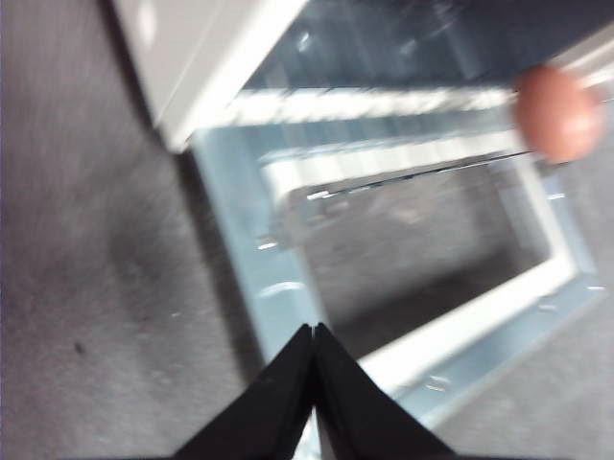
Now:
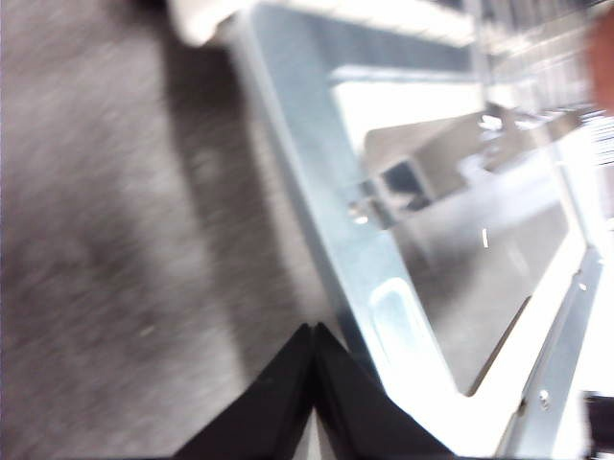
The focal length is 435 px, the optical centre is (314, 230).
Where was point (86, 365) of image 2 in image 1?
[139, 330]
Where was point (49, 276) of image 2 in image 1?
[119, 281]
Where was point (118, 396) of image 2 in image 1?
[157, 349]
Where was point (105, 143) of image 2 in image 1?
[149, 210]
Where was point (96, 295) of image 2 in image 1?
[144, 292]
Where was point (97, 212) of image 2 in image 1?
[145, 247]
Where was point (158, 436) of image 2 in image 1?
[183, 377]
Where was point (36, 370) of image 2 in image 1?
[112, 329]
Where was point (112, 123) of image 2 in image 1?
[153, 199]
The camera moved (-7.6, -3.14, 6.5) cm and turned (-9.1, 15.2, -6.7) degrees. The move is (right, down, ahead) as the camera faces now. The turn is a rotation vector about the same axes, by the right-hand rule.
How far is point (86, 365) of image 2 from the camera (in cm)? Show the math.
Same point in image 1: (139, 330)
Lens distortion: small
With the camera's turn undone = (139, 330) rotated by (9.1, -15.2, 6.7) degrees = (-18, 238)
Parallax in y = 238 − 365 = -127 px
Pixels from centre = 238 − 230 = 8 px
Depth = (focal length × move down − pixels from centre × move ahead) ÷ parallax = (435 × (-3.14) − 8 × 6.5) ÷ (-127) = (-1365.9 − 52) ÷ (-127) = -1417.9 ÷ (-127) = 11.2 cm
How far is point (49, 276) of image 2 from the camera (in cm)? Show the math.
Same point in image 1: (119, 281)
Lens distortion: small
With the camera's turn undone = (119, 281) rotated by (9.1, -15.2, 6.7) degrees = (-43, 180)
Parallax in y = 180 − 276 = -96 px
Pixels from centre = 180 − 230 = -50 px
Depth = (focal length × move down − pixels from centre × move ahead) ÷ parallax = (435 × (-3.14) − (-50) × 6.5) ÷ (-96) = (-1365.9 − (-325)) ÷ (-96) = -1040.9 ÷ (-96) = 10.8 cm
